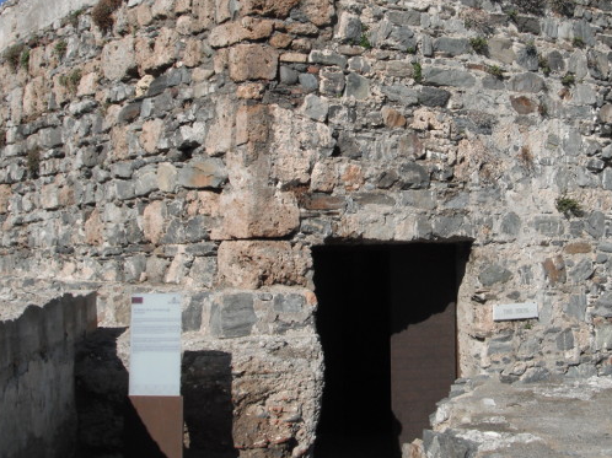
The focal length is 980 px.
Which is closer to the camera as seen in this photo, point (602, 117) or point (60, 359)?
point (60, 359)

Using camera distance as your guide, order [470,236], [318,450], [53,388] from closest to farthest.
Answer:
[53,388]
[470,236]
[318,450]

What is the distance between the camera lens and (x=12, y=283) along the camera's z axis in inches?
357

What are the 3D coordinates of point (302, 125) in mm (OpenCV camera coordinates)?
(-20, -697, 6611)

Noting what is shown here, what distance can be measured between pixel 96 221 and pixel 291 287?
2.21m

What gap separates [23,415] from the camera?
5.18 m

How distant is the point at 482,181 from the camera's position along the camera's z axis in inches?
287

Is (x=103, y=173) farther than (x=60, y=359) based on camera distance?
Yes

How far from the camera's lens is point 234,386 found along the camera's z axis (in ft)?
20.8

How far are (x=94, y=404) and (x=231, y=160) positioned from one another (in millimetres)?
1837

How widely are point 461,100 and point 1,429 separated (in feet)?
13.4

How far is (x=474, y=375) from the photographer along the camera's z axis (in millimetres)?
7282

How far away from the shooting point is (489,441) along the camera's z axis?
14.7 ft

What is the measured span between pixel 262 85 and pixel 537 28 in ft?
8.31

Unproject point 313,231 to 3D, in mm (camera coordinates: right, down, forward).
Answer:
(55, 16, 6620)

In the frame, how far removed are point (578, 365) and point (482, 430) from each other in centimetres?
327

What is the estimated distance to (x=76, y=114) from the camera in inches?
328

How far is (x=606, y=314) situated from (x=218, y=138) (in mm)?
3519

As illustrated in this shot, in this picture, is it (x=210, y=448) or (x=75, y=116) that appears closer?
(x=210, y=448)

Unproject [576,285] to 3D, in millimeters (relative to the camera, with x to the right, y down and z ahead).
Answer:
(2156, 451, 7721)

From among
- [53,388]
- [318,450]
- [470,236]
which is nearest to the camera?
[53,388]

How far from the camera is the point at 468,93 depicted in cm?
727

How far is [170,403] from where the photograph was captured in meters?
5.91
